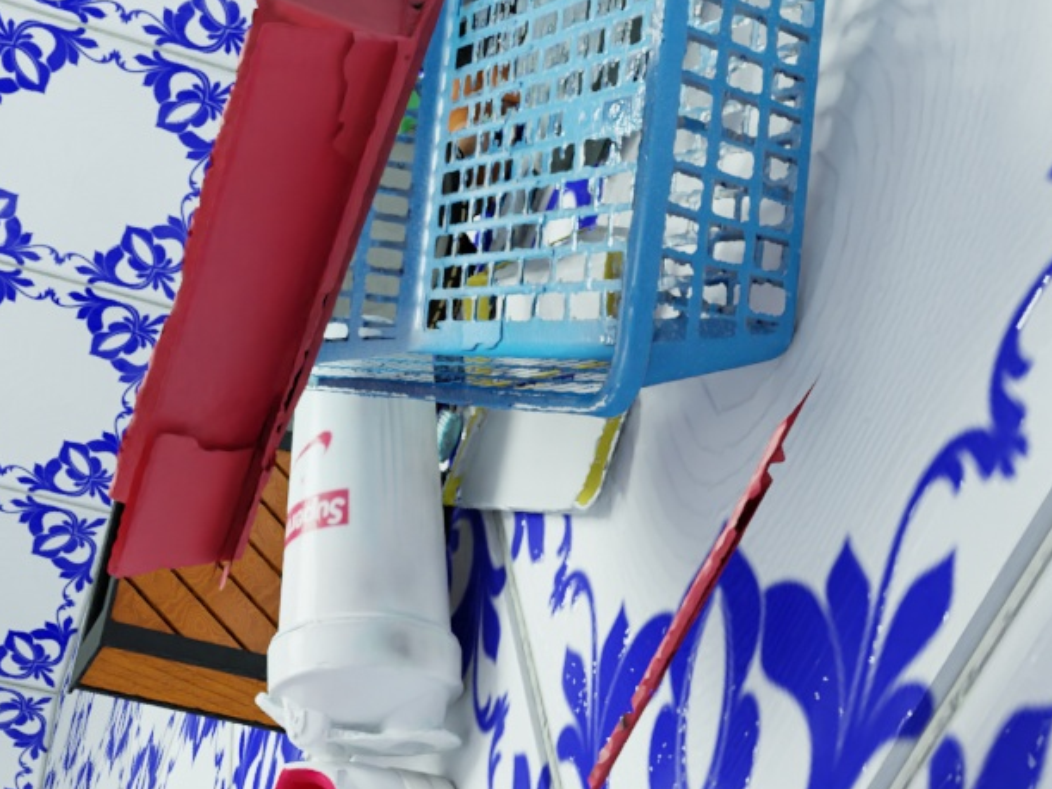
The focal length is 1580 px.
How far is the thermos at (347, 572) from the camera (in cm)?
80.3
